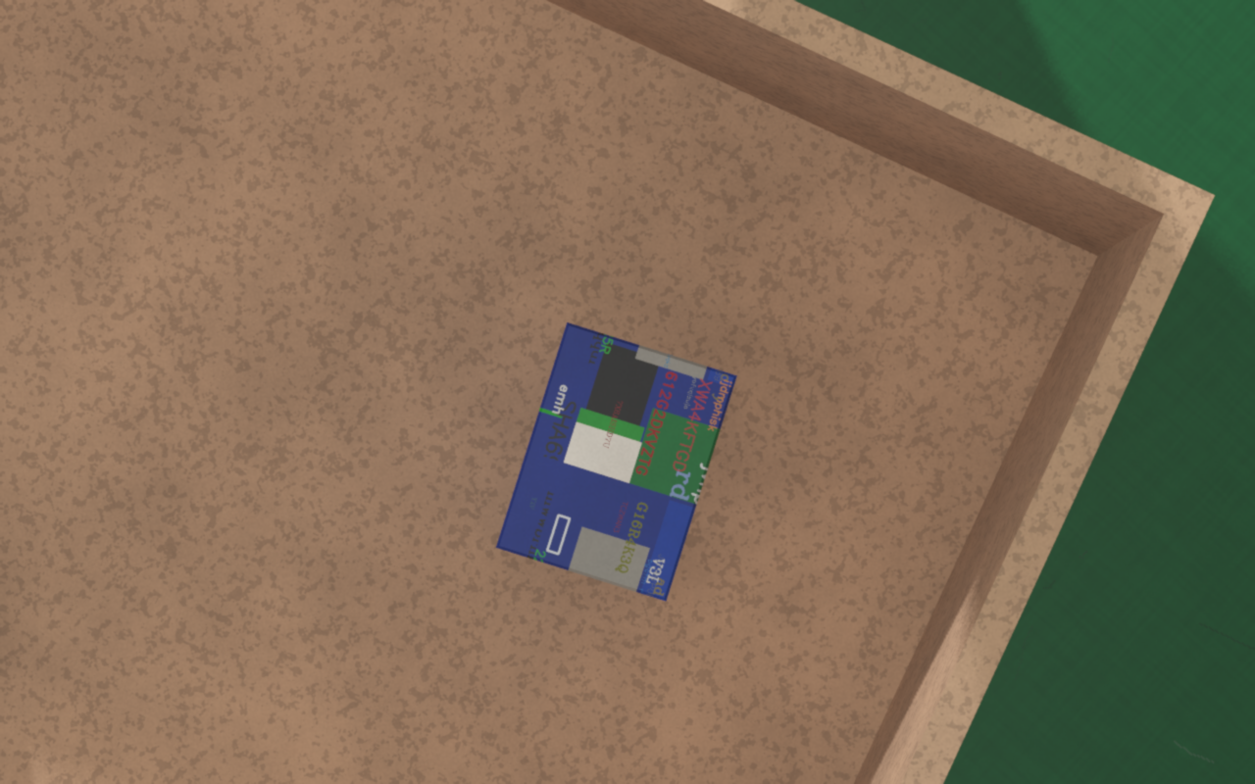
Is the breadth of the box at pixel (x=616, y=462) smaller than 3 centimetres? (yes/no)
no
